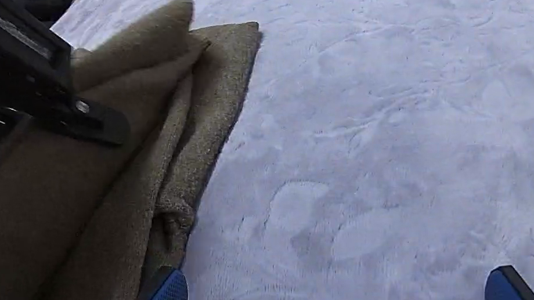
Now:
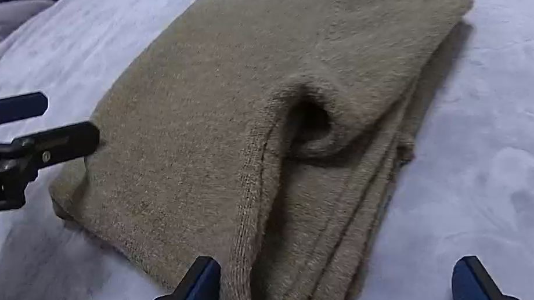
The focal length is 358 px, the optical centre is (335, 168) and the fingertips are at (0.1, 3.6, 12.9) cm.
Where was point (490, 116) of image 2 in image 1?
[272, 153]
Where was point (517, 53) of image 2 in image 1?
[310, 68]
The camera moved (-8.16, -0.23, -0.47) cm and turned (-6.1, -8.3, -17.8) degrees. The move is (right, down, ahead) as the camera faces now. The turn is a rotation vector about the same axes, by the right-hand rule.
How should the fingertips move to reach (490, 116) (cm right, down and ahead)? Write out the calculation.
Same point in image 1: (272, 153)
Lens distortion: too large to triangulate
Depth: about 17.5 cm
Right of the camera: about 8.2 cm
Down from the camera: about -2.8 cm
From the fingertips = (right, down, depth) - fingertips = (8.2, -2.8, 17.5) - (0.1, 3.6, 12.9) = (8.1, -6.4, 4.6) cm
Would the fingertips close on that exact spot? no
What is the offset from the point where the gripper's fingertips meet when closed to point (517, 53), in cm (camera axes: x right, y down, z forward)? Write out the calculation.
Same point in image 1: (310, 68)
Lens distortion: too large to triangulate
Depth: about 19.9 cm
Right of the camera: about 11.7 cm
Down from the camera: about -7.4 cm
From the fingertips = (right, down, depth) - fingertips = (11.7, -7.4, 19.9) - (0.1, 3.6, 12.9) = (11.6, -11.0, 7.0) cm
Would the fingertips close on that exact spot? no
